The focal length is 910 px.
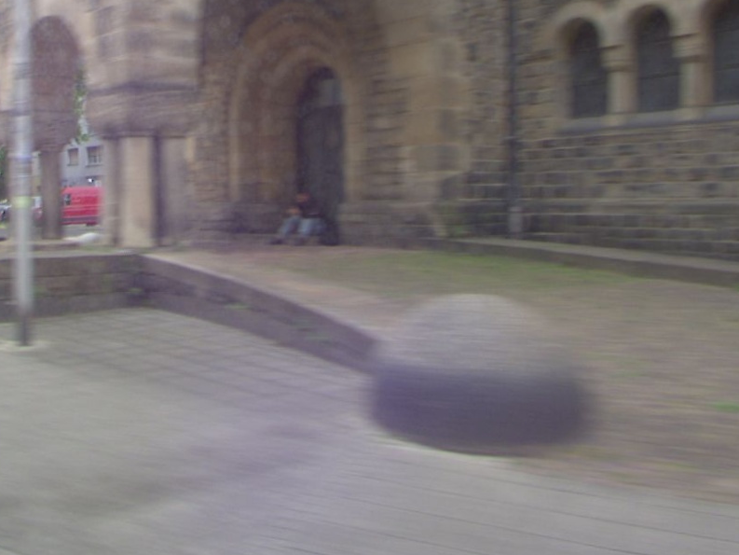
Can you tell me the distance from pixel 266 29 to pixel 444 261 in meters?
6.38

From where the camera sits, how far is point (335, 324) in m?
7.33

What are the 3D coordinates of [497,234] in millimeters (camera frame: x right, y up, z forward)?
(1898, 664, 14902)

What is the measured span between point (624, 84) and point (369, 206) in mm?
4027

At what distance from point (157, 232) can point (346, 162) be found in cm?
581

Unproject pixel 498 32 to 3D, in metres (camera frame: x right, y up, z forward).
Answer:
(1.95, 3.69, 14.84)

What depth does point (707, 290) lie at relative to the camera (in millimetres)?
10968

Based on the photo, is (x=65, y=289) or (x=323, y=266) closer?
(x=65, y=289)

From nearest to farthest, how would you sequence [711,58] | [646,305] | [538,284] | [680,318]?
[680,318]
[646,305]
[538,284]
[711,58]

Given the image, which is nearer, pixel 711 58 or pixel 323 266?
pixel 323 266

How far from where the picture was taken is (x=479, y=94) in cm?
1452

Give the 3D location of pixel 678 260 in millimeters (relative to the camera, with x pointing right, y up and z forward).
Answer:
(3593, 232, 12045)

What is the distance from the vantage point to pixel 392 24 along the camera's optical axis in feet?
46.7

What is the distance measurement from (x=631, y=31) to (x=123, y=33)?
7579mm

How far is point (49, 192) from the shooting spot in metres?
12.9

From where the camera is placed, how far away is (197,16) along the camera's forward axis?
10.7 m

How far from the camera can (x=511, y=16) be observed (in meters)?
14.9

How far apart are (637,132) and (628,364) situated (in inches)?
290

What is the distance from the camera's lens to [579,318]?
29.4 feet

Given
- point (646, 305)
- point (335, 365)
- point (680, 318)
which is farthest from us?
point (646, 305)

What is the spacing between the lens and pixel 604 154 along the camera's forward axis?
46.7ft

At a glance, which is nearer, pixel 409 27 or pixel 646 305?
pixel 646 305

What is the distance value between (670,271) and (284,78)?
825 centimetres
